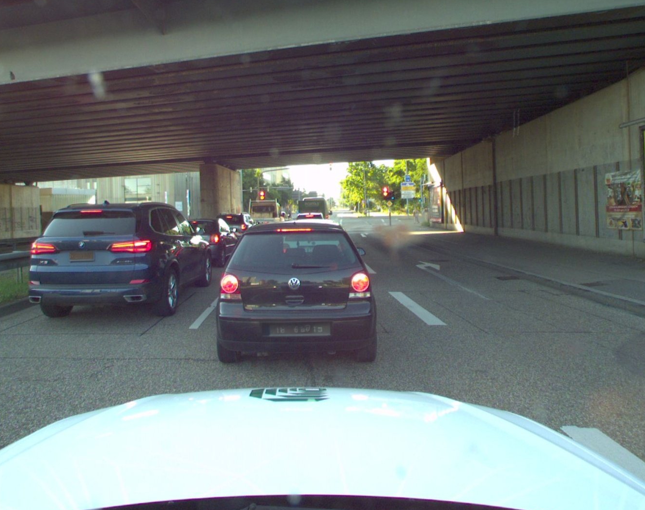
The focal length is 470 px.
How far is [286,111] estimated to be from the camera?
52.6 feet

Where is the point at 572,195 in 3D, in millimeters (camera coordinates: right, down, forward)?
(7739, -1875, 15355)

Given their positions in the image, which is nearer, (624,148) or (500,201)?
(624,148)

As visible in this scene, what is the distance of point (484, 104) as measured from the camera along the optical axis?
17.0 metres

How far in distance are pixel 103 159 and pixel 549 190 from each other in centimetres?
2311

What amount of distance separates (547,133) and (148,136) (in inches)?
620

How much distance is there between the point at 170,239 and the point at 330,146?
65.5ft

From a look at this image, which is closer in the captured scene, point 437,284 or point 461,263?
point 437,284

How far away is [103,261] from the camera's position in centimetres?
618

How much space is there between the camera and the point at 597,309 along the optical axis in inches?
304

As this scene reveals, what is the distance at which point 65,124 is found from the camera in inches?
640

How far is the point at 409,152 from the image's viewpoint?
31085mm

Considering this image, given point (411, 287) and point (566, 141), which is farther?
point (566, 141)

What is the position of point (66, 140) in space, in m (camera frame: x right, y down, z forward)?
(-11.56, -5.06, 19.76)

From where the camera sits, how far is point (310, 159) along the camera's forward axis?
3218 centimetres

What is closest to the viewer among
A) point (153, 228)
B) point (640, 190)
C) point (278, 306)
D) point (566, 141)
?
point (278, 306)

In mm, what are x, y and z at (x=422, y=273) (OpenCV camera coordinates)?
(2419, 421, 12072)

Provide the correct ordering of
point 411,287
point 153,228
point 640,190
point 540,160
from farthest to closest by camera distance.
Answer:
point 540,160 > point 640,190 > point 411,287 > point 153,228

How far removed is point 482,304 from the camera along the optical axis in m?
8.04

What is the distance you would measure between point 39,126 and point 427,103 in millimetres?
14178

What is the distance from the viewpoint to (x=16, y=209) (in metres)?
38.0

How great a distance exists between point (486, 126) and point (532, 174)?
481 centimetres

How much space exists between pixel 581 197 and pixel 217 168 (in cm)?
2142
